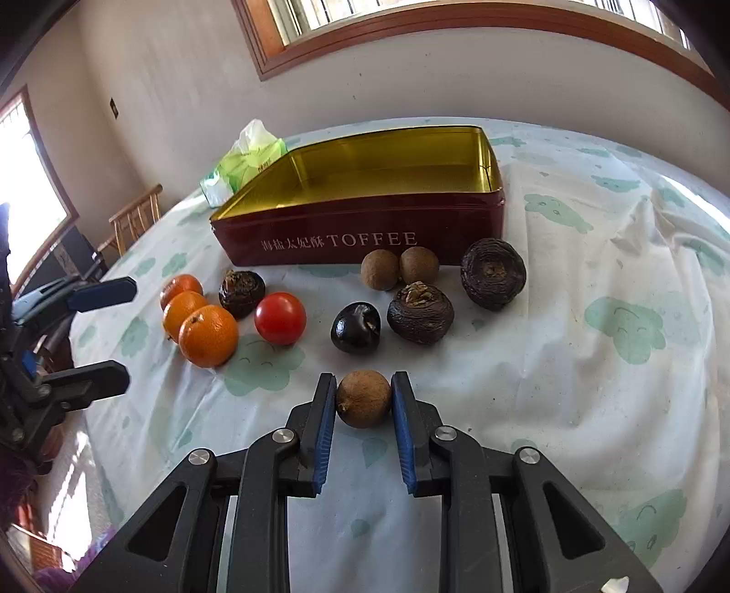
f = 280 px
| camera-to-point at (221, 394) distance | 15.0 centimetres |
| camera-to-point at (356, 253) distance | 19.3 centimetres |
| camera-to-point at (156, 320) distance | 22.3 centimetres |
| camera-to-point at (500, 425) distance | 10.1 centimetres |
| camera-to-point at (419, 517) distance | 8.5 centimetres |
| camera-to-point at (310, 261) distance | 21.0 centimetres |
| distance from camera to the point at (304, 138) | 56.5 centimetres |
